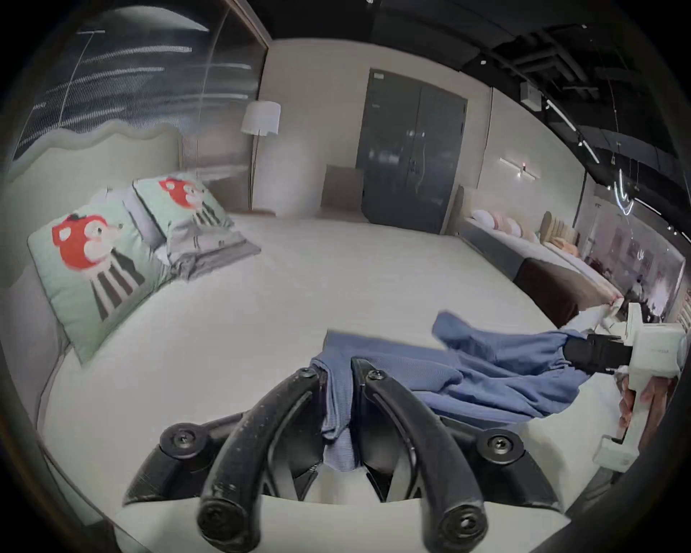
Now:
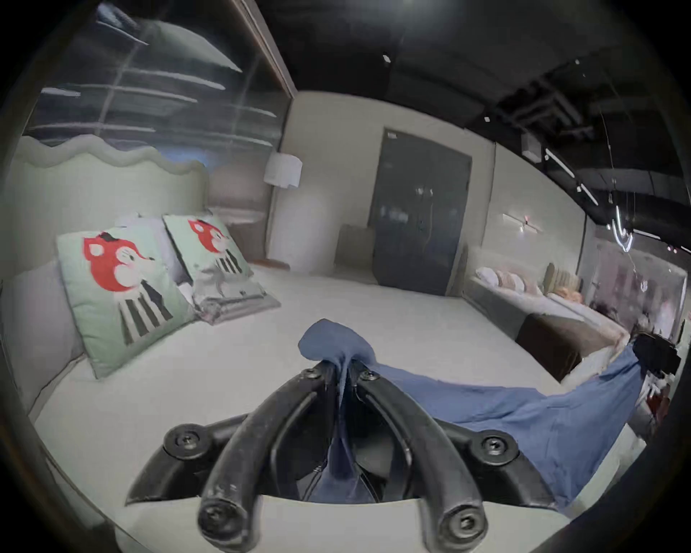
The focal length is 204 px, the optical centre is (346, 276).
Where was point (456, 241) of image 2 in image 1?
[450, 182]
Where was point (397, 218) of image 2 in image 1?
[387, 160]
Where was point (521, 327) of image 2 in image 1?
[519, 269]
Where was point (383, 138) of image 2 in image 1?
[369, 78]
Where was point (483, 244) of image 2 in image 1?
[479, 187]
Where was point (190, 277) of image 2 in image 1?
[165, 237]
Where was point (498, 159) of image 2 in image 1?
[495, 103]
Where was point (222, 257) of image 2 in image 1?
[198, 211]
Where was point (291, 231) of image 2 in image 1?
[276, 180]
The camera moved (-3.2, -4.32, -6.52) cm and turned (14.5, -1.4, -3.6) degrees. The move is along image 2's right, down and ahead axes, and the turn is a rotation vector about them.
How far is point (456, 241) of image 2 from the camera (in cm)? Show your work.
In image 1: (450, 182)
Lens distortion: too large to triangulate
Depth by eye ≈ 279.4 cm
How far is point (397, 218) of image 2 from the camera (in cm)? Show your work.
In image 1: (387, 160)
Lens distortion: too large to triangulate
Depth by eye ≈ 272.3 cm
